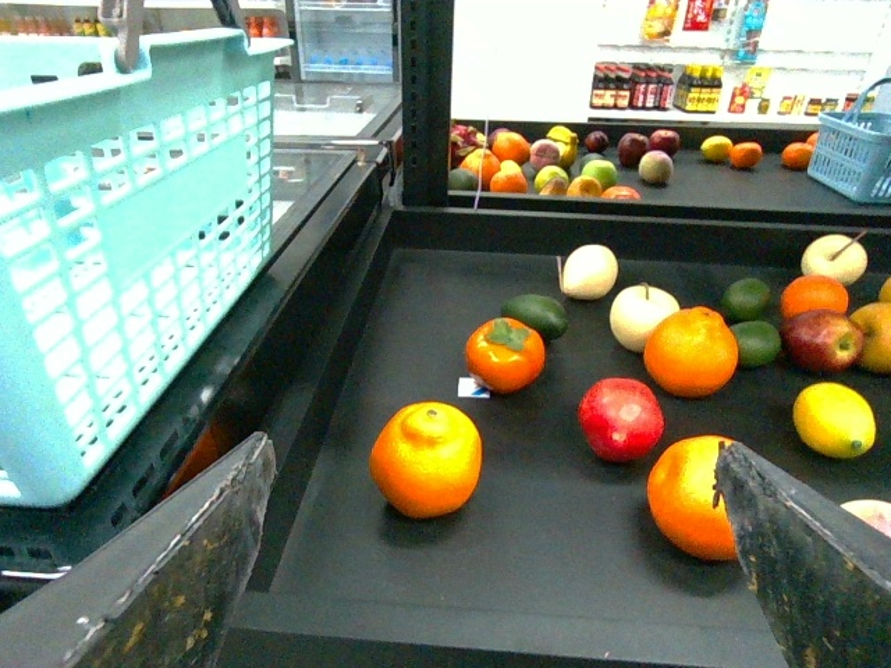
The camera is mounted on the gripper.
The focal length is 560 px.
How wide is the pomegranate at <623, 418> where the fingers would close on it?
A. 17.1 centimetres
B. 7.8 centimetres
B
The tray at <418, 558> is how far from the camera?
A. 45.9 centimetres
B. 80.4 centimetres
A
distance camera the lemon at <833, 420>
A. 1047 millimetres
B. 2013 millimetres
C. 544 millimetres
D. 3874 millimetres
C
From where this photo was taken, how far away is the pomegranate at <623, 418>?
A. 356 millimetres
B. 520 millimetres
B
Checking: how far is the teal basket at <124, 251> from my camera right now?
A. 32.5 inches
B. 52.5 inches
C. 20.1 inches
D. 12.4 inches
D
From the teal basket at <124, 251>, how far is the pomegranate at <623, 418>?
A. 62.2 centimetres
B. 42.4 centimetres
B
